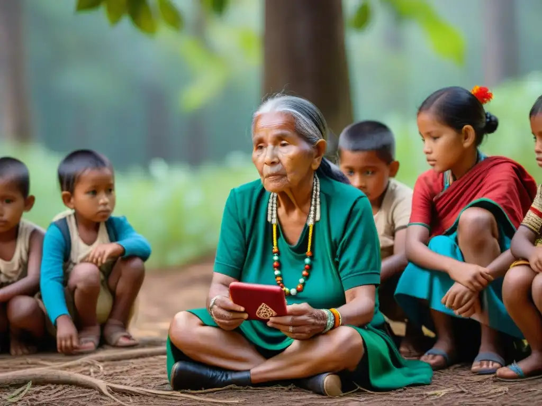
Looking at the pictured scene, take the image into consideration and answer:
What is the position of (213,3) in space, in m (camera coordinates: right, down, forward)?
(-0.46, -1.60, 10.82)

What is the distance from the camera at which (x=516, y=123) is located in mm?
17422

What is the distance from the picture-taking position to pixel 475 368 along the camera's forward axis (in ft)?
21.9

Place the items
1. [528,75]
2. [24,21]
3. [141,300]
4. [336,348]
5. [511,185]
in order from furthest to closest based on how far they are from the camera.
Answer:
[24,21] → [528,75] → [141,300] → [511,185] → [336,348]

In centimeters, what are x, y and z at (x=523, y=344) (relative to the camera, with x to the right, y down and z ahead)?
(141, 80, 756)

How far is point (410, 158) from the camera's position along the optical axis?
18.7 metres

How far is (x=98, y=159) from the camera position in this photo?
28.1ft

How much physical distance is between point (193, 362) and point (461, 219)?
5.22 feet

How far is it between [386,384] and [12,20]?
21737 millimetres

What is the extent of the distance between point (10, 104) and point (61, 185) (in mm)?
17452

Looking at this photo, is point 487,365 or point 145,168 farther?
point 145,168

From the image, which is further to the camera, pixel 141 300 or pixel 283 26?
pixel 141 300

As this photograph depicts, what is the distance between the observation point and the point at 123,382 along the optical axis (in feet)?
22.3

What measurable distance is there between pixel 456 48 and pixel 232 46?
53.9 ft

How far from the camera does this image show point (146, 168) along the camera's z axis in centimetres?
4119

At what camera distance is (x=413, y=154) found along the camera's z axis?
1880 centimetres

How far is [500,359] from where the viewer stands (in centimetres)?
675

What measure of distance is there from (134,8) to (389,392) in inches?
198

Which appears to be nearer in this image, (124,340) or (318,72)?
(124,340)

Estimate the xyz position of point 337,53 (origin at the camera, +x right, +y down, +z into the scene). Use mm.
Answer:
(549, -1227, 11086)

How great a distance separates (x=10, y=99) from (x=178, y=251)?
7637 mm

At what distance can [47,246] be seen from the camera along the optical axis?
8383 mm

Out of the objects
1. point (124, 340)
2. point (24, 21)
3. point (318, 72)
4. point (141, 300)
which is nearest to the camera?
point (124, 340)
